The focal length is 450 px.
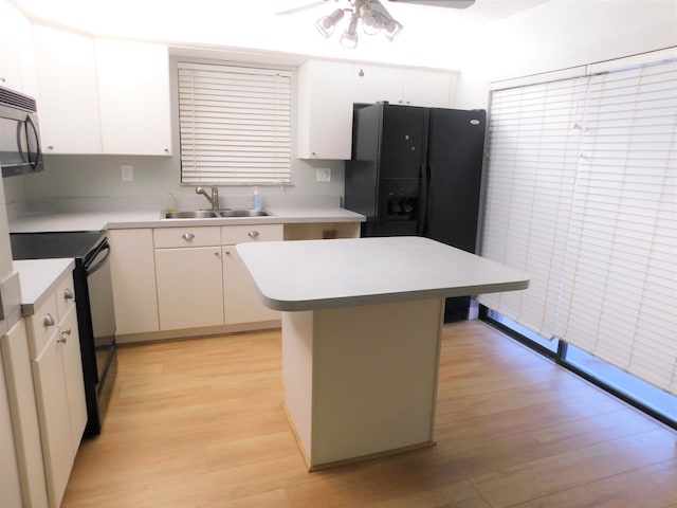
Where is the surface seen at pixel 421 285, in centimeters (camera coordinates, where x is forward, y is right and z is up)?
(162, 30, -11)

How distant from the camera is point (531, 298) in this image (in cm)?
320

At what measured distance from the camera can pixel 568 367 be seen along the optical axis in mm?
2961

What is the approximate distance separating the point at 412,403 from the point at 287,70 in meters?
2.78

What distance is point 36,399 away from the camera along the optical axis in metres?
1.49

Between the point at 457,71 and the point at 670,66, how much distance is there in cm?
178

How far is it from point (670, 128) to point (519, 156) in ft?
3.64

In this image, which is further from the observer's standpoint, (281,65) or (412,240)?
(281,65)

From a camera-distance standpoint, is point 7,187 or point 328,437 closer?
point 328,437

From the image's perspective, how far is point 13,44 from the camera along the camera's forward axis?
237cm

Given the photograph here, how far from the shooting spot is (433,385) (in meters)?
2.09

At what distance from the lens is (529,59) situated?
121 inches

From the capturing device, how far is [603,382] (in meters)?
2.73

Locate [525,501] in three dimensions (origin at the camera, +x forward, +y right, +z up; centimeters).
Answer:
(181, 76, -100)

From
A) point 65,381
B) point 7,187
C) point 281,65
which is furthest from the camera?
point 281,65

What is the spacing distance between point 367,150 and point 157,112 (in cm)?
151

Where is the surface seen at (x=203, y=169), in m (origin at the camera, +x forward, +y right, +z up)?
(3.58, -1.08, 0.68)

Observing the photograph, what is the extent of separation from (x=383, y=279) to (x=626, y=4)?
213cm

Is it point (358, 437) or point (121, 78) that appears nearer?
point (358, 437)

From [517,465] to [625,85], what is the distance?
206cm

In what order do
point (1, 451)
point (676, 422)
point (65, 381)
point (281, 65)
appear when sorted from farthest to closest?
point (281, 65) → point (676, 422) → point (65, 381) → point (1, 451)

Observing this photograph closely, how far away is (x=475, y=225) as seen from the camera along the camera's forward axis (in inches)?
141

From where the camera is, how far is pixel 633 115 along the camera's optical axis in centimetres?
240
